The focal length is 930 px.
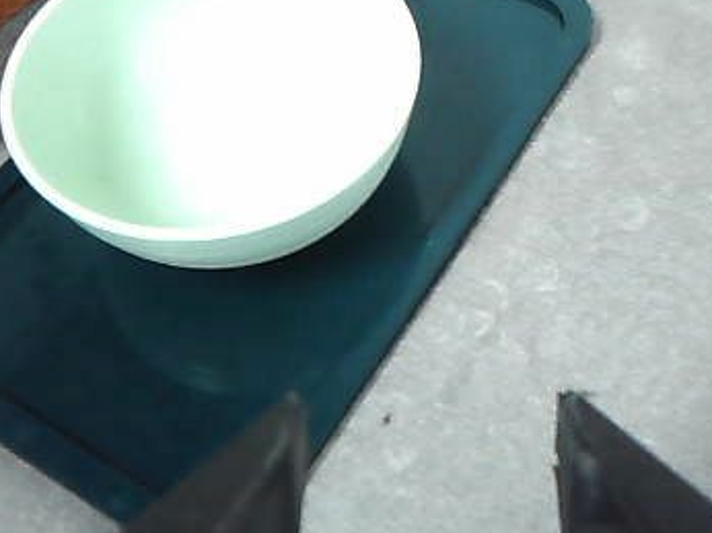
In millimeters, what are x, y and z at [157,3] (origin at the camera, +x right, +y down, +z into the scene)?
(-71, -95, 337)

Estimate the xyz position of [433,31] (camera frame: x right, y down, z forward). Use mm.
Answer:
(32, -98, 381)

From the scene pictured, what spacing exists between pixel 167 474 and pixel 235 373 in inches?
1.46

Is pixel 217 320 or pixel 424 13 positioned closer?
pixel 217 320

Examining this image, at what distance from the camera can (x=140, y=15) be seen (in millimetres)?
336

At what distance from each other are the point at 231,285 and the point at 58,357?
0.060 meters

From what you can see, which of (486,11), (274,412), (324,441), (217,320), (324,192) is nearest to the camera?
(274,412)

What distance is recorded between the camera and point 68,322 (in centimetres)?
32.8

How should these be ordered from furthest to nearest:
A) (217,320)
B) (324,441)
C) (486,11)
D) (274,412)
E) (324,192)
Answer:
(486,11) → (217,320) → (324,441) → (324,192) → (274,412)

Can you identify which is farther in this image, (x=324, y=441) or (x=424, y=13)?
(x=424, y=13)

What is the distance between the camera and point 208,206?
1.112ft

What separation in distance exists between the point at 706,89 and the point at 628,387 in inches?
5.29

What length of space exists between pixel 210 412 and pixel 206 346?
23 millimetres

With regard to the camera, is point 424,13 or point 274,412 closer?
point 274,412

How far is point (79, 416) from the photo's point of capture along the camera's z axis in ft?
1.017

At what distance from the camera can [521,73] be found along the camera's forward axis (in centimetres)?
36.6

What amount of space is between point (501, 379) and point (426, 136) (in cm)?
10.1

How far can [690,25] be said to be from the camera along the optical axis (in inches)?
14.82

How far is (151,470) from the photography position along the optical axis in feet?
0.982

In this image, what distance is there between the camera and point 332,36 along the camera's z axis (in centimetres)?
33.3

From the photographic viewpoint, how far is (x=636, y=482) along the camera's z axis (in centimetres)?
9.8

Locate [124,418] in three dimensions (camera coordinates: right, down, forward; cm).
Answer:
(-7.3, 4.8, 30.8)

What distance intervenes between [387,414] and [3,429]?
0.121 m
